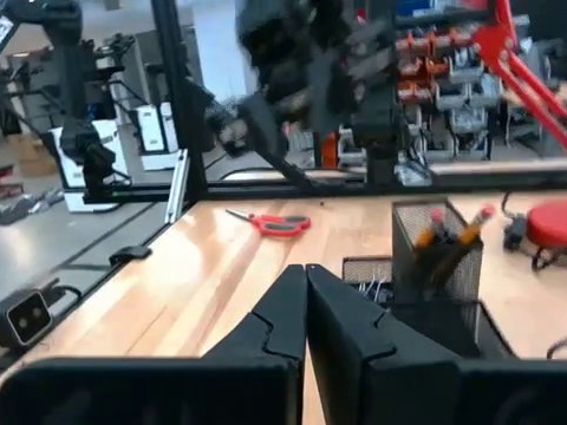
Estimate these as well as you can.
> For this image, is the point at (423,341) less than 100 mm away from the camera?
Yep.
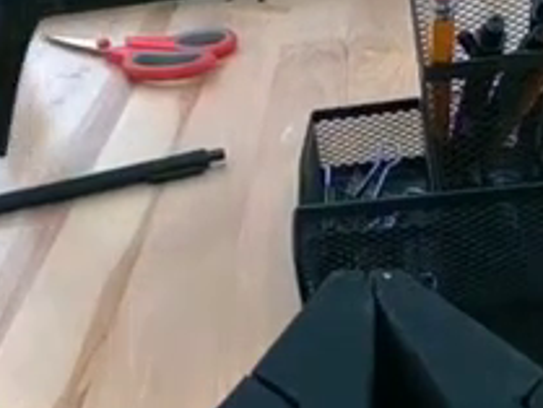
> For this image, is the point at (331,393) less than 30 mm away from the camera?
Nope.
